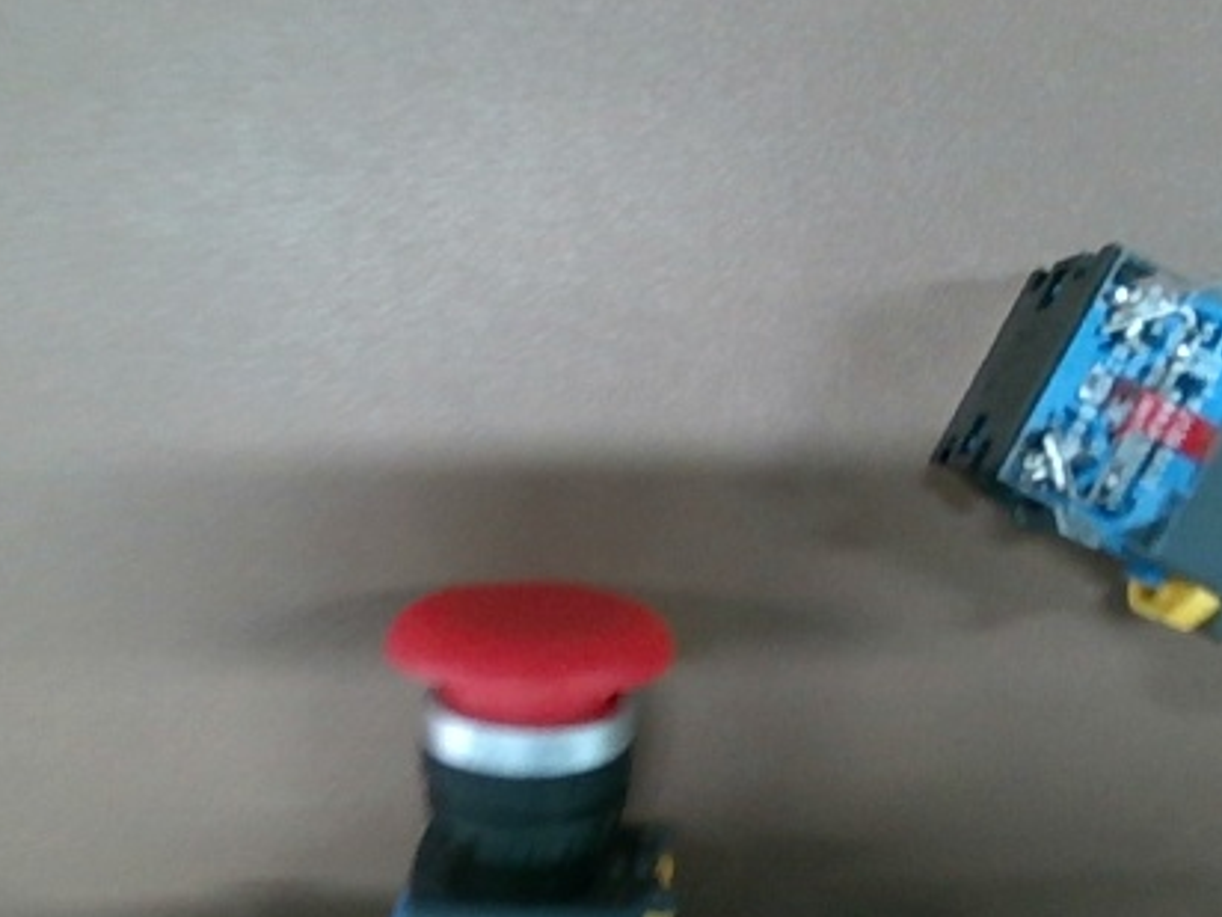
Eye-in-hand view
Estimate depth: the red button at x=514, y=651. (in inches) A rough figure will do. Write numbers in words.

Six inches

